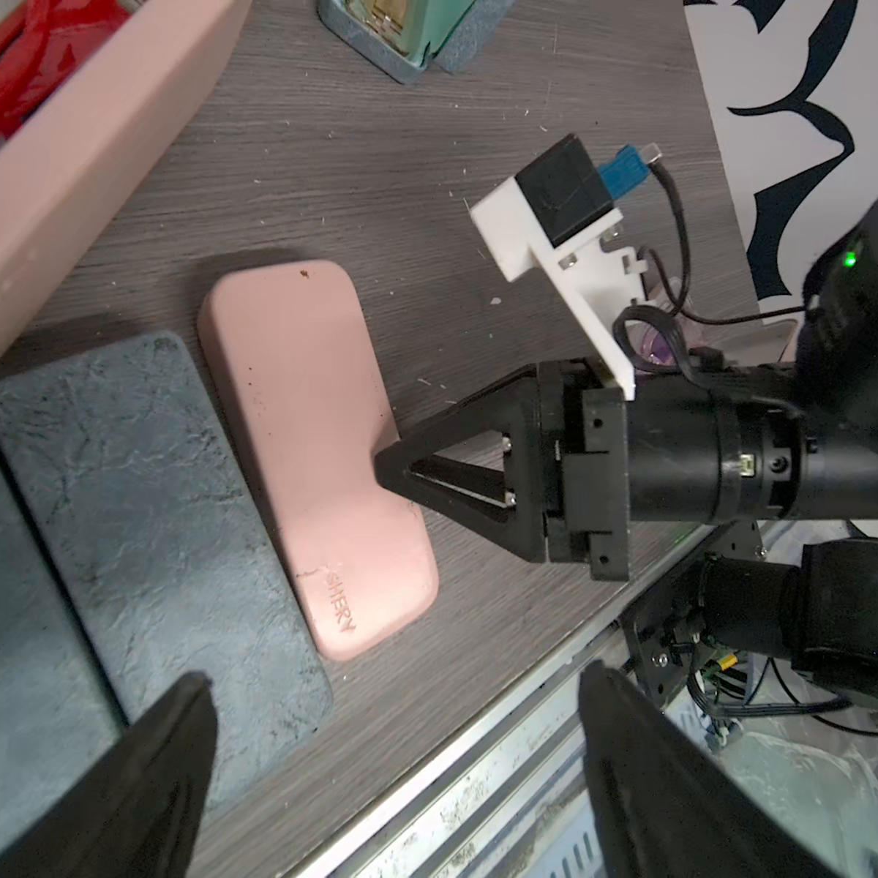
* **the grey cases actual length (m):** 0.157
